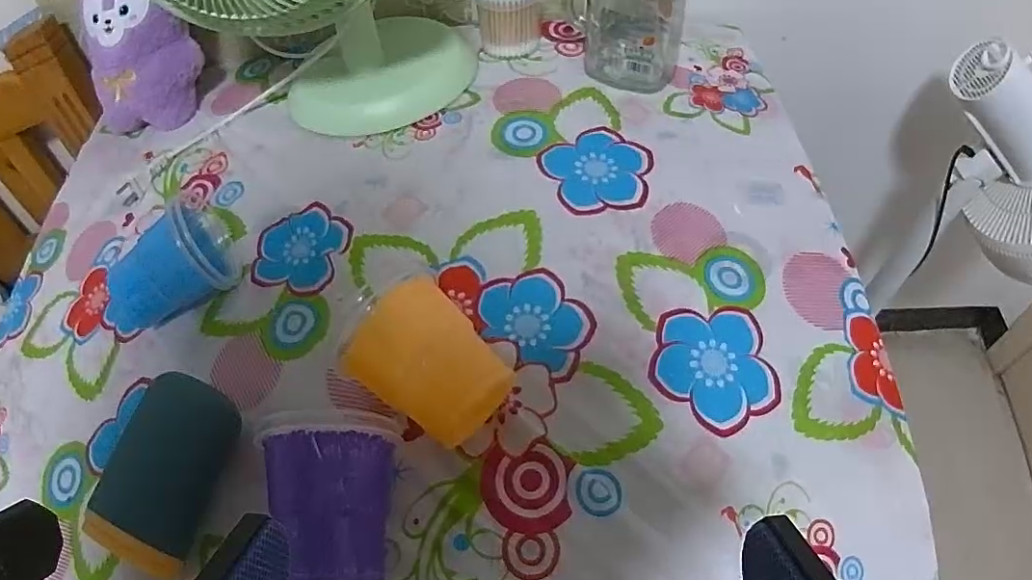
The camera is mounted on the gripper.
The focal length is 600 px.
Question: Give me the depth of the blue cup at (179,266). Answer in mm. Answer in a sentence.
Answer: The blue cup at (179,266) is at a depth of 329 millimeters.

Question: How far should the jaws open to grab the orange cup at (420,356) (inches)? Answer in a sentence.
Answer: The true width of the orange cup at (420,356) is 3.2 inches.

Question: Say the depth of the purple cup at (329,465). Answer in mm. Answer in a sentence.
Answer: The camera is separated from the purple cup at (329,465) by 254 millimeters.

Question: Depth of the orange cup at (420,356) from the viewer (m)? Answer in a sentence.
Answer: The distance from the camera to the orange cup at (420,356) is 0.288 meters.

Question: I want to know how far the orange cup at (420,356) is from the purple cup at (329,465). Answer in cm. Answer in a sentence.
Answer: The direct distance between the orange cup at (420,356) and the purple cup at (329,465) works out to 7.0 centimeters.

